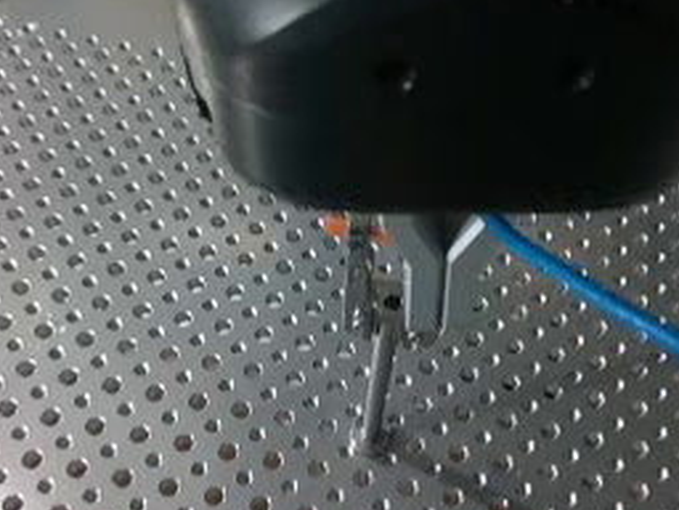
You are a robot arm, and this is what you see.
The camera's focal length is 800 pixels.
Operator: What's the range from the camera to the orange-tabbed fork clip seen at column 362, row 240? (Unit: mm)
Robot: Looks like 233 millimetres.
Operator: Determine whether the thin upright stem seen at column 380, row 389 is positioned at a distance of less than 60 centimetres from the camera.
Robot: yes
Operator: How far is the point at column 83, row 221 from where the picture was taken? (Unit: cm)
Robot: Maybe 42.1 centimetres.
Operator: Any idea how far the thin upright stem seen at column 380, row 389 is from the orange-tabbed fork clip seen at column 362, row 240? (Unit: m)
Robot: Around 0.098 metres, point to point.
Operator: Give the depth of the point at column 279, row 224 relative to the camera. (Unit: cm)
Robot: 42.4 centimetres.
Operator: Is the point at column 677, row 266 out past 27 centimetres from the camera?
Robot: yes
